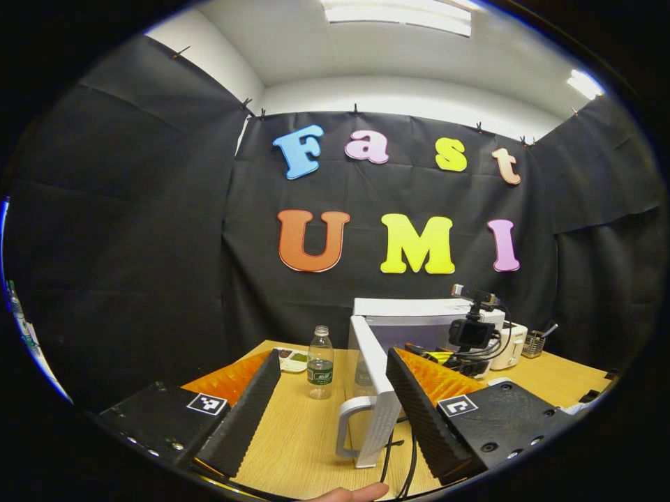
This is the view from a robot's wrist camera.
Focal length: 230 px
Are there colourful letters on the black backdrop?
Yes, there are.
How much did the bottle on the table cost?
The photo can't show what the bottle cost.
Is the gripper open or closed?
It's open.
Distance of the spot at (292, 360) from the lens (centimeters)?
60
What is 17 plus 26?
43
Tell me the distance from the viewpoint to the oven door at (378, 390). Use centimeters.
17
